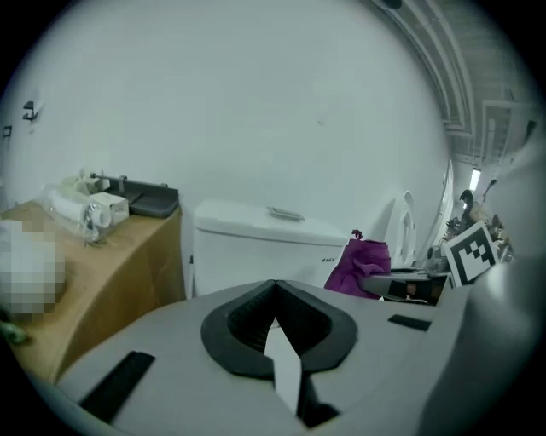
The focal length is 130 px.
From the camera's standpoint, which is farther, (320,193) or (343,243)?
(320,193)

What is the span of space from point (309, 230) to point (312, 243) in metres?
0.030

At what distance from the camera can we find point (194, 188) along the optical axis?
1.198 feet

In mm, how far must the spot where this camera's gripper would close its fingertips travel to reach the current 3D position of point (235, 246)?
143

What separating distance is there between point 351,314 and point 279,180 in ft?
1.380

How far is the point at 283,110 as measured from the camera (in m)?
0.352

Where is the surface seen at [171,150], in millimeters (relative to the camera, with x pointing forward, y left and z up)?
(305, 309, 204)

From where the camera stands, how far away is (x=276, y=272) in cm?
28.0

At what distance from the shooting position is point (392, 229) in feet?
2.112

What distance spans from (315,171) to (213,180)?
358mm

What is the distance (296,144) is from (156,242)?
1.611 feet

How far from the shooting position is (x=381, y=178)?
57.2 cm

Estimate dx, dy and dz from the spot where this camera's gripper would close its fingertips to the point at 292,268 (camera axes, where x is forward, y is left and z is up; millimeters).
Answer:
(178, -36, -68)

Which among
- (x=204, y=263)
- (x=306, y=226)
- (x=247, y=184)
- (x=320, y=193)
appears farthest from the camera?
(x=320, y=193)

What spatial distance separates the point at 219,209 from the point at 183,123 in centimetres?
31.2

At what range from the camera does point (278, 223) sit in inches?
10.37

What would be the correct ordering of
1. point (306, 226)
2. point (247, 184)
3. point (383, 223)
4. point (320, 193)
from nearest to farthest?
point (306, 226)
point (247, 184)
point (320, 193)
point (383, 223)

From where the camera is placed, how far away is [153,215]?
0.270 m

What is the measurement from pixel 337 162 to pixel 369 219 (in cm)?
41.9

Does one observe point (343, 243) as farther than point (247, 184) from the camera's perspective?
No

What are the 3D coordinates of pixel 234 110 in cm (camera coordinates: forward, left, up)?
(31.7, 12.0, 32.7)

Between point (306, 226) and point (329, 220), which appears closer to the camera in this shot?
point (306, 226)

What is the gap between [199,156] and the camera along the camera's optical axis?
13.29 inches

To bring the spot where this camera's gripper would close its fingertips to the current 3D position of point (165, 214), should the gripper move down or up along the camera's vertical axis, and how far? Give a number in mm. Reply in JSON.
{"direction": "up", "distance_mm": 61}

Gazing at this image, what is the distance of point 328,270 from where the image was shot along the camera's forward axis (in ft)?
1.112

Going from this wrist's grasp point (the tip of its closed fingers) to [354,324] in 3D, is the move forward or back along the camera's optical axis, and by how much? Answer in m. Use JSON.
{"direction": "back", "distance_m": 0.068}

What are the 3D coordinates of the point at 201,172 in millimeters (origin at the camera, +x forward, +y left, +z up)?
(356, 221, 138)
